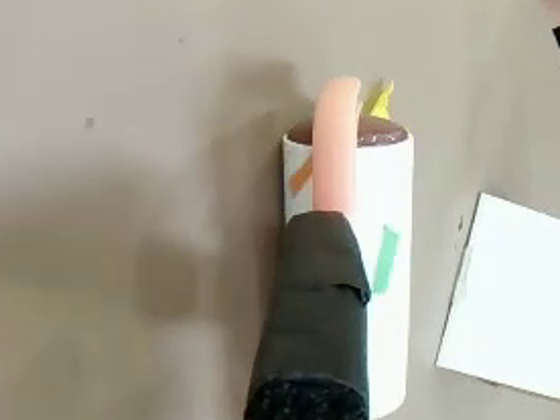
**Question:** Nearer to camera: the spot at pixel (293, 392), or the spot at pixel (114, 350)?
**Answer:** The spot at pixel (293, 392).

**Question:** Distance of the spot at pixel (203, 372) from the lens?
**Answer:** Approx. 24.2 cm.

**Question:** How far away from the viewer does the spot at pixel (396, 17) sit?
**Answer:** Approx. 31.2 cm.

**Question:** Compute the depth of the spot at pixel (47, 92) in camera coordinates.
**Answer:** Approx. 18.0 cm.

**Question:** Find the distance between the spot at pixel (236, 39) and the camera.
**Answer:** Approx. 23.4 cm.

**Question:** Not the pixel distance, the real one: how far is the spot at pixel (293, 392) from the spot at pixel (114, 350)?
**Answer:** Approx. 11.8 cm.

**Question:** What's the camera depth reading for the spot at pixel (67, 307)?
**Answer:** Approx. 19.4 cm.

